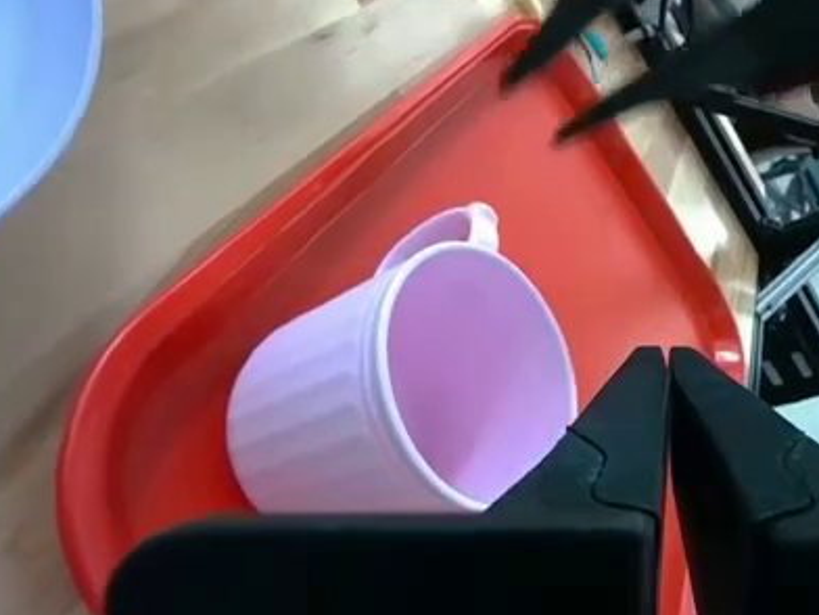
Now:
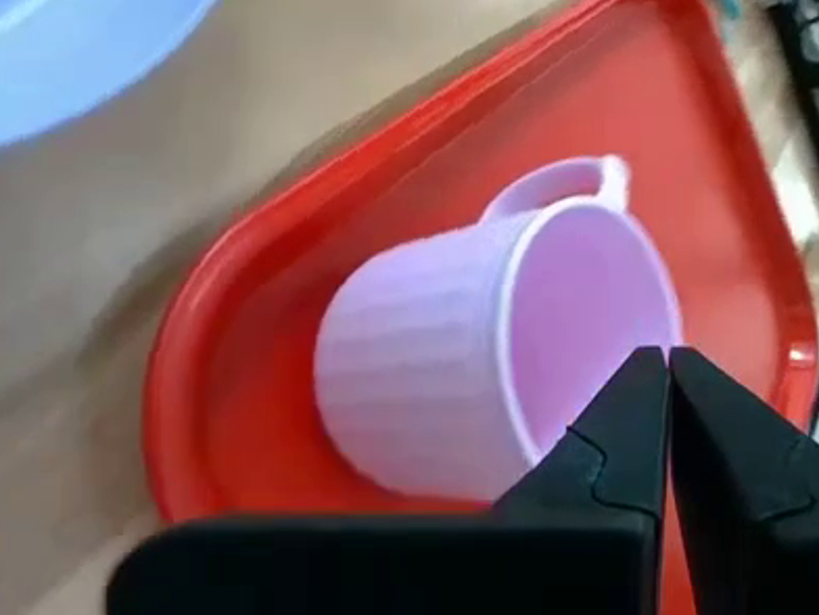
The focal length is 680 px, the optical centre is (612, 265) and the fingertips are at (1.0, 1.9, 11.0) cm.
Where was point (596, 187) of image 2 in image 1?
[468, 231]
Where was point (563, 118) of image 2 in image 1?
[447, 173]
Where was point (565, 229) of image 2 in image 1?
[435, 272]
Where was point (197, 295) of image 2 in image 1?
[100, 395]
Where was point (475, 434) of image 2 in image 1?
[377, 469]
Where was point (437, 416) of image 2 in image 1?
[342, 460]
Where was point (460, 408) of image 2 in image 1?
[360, 448]
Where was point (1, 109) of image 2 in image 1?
out of view
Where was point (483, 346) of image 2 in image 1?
[368, 387]
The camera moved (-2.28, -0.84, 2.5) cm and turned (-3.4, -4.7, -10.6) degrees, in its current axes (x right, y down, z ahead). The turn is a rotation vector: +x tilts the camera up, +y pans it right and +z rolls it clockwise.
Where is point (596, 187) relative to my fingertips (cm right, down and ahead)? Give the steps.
Same point in image 1: (468, 231)
Lens distortion: small
With the camera's turn undone = (468, 231) rotated by (3.4, 4.7, 10.6) degrees = (537, 171)
Disparity in x = 537 - 596 = -59 px
Pixels from centre = 537 - 612 = -75 px
Depth = (focal length * move right - pixels from centre * move ahead) / disparity = (680 * (-2.28) - (-75) * 2.5) / (-59) = (-1550.4 - (-187.5)) / (-59) = -1362.9 / (-59) = 23.1 cm
Right of the camera = (x - centre x) * depth / focal length = (596 - 612) * 23.1 / 680 = -0.5 cm
Down from the camera = (y - centre y) * depth / focal length = (187 - 265) * 23.1 / 680 = -2.6 cm
Offset = (right, down, depth) - fingertips = (-0.5, -2.6, 23.1) - (1.0, 1.9, 11.0) = (-1.5, -4.5, 12.1) cm
Between the fingers? no
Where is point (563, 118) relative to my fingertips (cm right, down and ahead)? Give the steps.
Same point in image 1: (447, 173)
Lens distortion: small
With the camera's turn undone = (447, 173) rotated by (3.4, 4.7, 10.6) degrees = (526, 110)
Disparity in x = 526 - 563 = -37 px
Pixels from centre = 526 - 612 = -86 px
Depth = (focal length * move right - pixels from centre * move ahead) / disparity = (680 * (-2.28) - (-86) * 2.5) / (-37) = (-1550.4 - (-215)) / (-37) = -1335.4 / (-37) = 36.1 cm
Right of the camera = (x - centre x) * depth / focal length = (563 - 612) * 36.1 / 680 = -2.6 cm
Down from the camera = (y - centre y) * depth / focal length = (118 - 265) * 36.1 / 680 = -7.8 cm
Offset = (right, down, depth) - fingertips = (-2.6, -7.8, 36.1) - (1.0, 1.9, 11.0) = (-3.6, -9.7, 25.1) cm
Between the fingers? no
